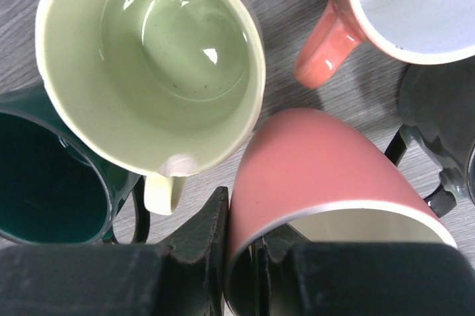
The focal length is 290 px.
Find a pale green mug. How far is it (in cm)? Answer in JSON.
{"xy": [150, 64], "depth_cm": 18.5}
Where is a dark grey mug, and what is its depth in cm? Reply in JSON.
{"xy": [464, 97], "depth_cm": 12.6}
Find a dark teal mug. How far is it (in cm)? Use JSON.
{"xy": [49, 192], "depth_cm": 18.9}
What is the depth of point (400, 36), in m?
0.104
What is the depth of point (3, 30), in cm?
18.6
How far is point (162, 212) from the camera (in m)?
0.156
